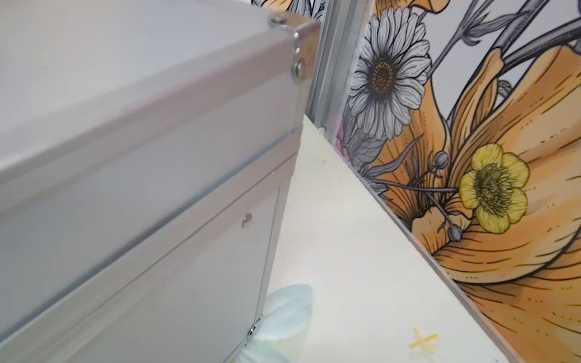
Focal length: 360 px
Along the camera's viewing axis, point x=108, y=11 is 4.9 inches out.
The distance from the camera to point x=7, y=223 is 2.3 inches.
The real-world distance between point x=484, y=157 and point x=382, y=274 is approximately 5.2 inches.
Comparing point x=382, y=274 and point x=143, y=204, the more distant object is point x=382, y=274.
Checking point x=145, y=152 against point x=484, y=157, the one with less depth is point x=145, y=152.
